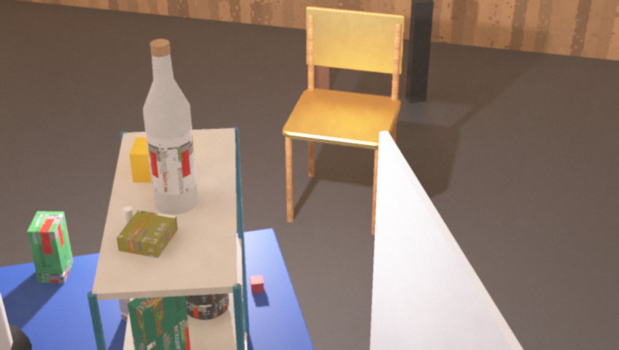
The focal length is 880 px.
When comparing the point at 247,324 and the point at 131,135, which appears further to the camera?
the point at 247,324

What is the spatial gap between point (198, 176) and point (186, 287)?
31.1 centimetres

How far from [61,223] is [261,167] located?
2.143 metres

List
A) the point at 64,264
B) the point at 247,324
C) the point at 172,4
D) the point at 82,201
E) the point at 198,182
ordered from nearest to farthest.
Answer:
the point at 198,182 < the point at 247,324 < the point at 64,264 < the point at 82,201 < the point at 172,4

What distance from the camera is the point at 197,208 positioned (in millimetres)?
1522

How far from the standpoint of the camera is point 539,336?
3.288 metres

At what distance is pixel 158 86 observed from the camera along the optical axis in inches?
55.08

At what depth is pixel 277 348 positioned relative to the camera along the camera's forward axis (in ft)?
6.615

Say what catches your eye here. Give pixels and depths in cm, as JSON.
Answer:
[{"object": "box", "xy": [147, 233], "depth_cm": 141.5}, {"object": "bottle", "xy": [169, 138], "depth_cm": 142.7}]

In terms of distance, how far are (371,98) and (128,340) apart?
243.3cm

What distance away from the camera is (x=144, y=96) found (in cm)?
490.4

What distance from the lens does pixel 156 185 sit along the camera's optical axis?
148.7 centimetres

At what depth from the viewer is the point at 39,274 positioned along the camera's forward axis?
7.212ft

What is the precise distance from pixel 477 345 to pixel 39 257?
1.075 metres

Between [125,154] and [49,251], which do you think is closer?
[125,154]

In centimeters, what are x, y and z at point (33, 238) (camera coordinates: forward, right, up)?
(213.7, -66.8, -15.3)

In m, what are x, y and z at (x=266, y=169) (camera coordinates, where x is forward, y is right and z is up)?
(4.266, -0.206, 0.026)

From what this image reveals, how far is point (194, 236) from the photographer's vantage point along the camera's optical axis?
1.455 m
